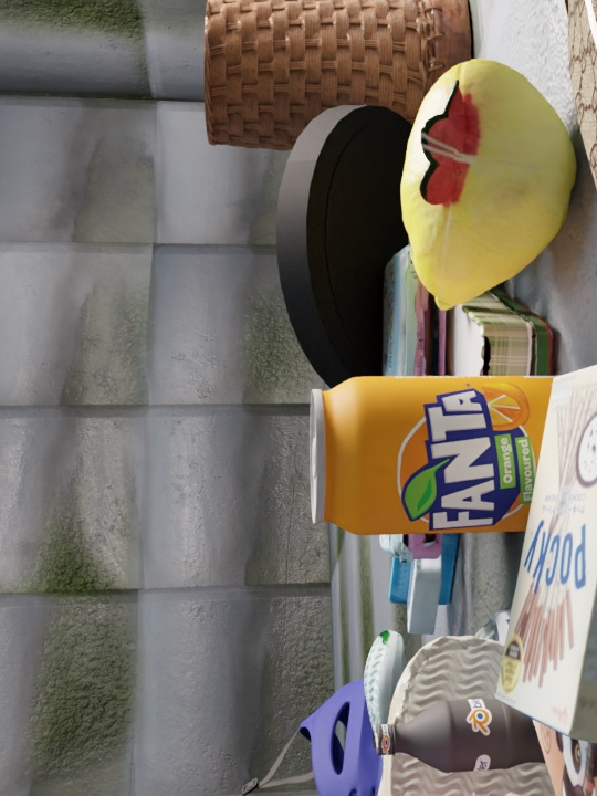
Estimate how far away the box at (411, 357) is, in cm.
69.7
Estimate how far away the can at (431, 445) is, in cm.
51.1
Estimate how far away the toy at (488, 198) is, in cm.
58.2
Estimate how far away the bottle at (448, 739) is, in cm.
53.1
